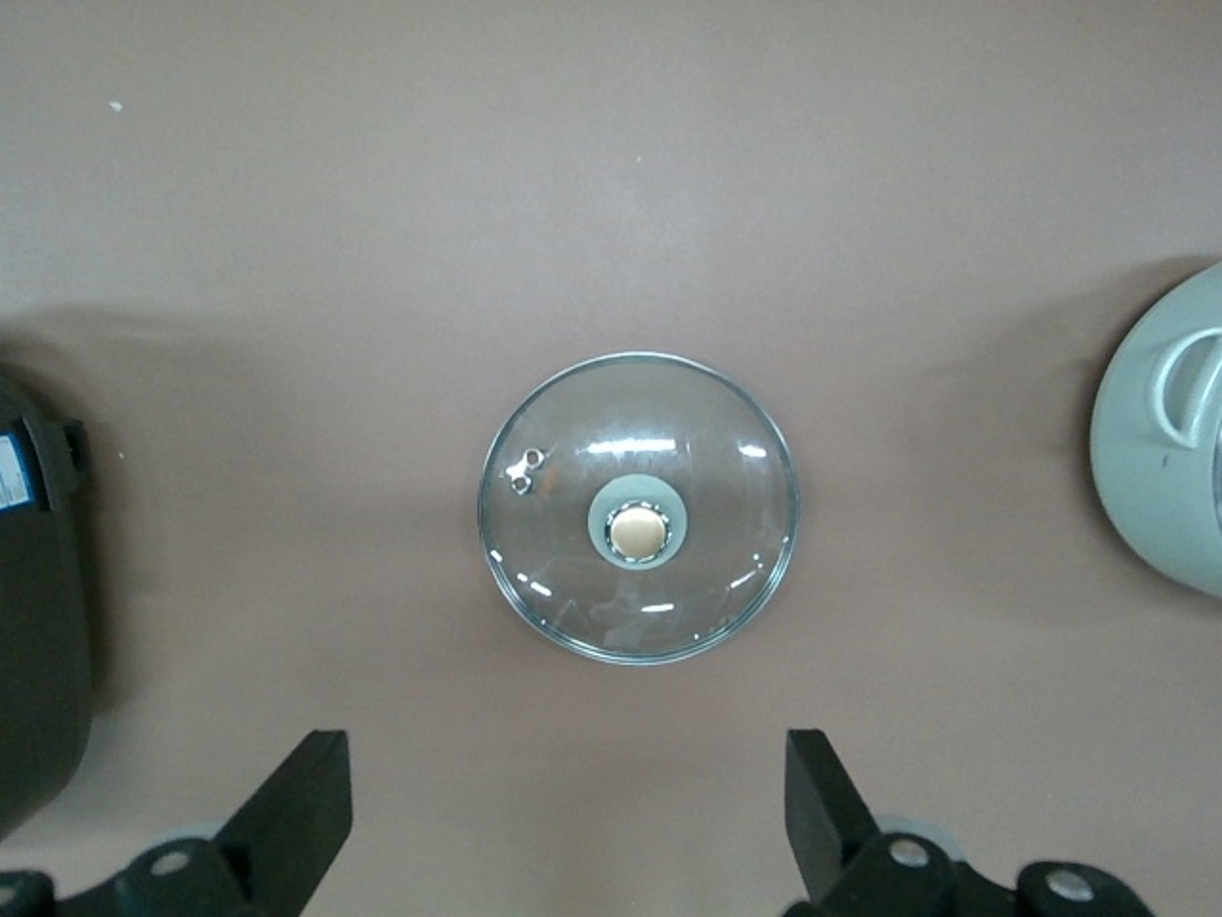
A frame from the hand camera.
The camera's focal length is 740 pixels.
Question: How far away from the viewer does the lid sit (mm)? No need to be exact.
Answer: 516 mm

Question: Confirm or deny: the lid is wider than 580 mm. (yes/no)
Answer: No

